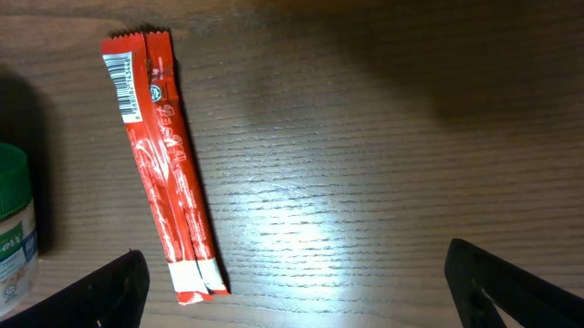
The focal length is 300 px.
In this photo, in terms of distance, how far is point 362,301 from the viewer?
0.574ft

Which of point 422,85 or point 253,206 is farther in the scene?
point 253,206

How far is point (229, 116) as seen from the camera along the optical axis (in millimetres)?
148

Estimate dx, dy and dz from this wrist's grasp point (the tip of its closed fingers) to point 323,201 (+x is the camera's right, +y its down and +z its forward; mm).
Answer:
(18, -14, 63)

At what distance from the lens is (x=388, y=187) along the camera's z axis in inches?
5.94

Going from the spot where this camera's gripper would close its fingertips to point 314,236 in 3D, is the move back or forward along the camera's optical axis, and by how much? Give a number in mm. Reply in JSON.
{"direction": "forward", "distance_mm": 70}

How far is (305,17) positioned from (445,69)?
0.07 m

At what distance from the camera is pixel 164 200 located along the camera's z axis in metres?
0.16

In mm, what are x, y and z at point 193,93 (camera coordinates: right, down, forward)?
(-47, -35, 147)

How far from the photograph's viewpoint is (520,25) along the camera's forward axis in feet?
0.40

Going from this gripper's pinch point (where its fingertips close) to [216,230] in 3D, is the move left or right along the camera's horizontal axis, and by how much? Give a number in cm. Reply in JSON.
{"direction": "left", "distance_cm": 4.2}

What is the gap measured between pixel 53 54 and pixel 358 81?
6.02 inches

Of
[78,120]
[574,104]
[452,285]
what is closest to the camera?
[452,285]

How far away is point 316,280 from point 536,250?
0.12 meters

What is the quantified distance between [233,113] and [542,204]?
0.523ft

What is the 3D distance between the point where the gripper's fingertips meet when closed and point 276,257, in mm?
80

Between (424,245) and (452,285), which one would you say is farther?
(424,245)

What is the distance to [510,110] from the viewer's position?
133mm

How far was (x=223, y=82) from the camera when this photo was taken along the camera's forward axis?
5.64 inches

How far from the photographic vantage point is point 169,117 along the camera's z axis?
0.14 meters

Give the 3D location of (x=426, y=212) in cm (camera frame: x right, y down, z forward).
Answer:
(7.1, 2.6, 15.3)

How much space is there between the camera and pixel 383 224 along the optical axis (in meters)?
0.16

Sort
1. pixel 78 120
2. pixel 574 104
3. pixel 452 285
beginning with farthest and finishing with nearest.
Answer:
pixel 78 120 > pixel 574 104 > pixel 452 285

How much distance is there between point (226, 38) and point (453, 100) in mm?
108

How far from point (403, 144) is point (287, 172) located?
0.06 meters

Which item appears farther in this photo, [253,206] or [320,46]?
[253,206]

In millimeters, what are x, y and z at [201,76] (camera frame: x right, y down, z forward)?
(-43, -42, 143)
